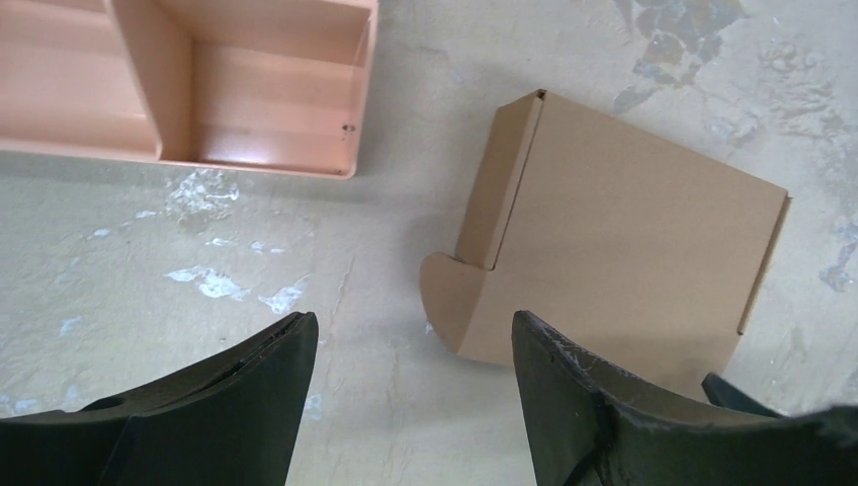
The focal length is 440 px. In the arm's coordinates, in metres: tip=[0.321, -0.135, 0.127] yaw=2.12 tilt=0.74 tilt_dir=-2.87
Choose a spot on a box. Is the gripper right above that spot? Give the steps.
Box: pixel (617, 237)
Spot straight below the gripper: (374, 266)
Offset right in the image ≈ 0.121 m
Offset up in the image ≈ 0.020 m
Image right, in the arm's axes = (cos(yaw), sin(yaw)) = (cos(2.12), sin(2.12)) = (-0.522, 0.853)
Image up, in the arm's axes = (-sin(yaw), cos(yaw)) = (-0.853, -0.522)
Move = offset right * image right + offset up * image up = 0.121 * (-0.522, 0.853) + 0.020 * (-0.853, -0.522) = (-0.080, 0.093) m
Goal = tip + move = (0.321, -0.135) + (-0.080, 0.093) = (0.241, -0.042) m
Length of the move = sqrt((-0.080)^2 + 0.093^2) = 0.123 m
Lined up (within 0.02 m)? 0.123 >= 0.02, so no
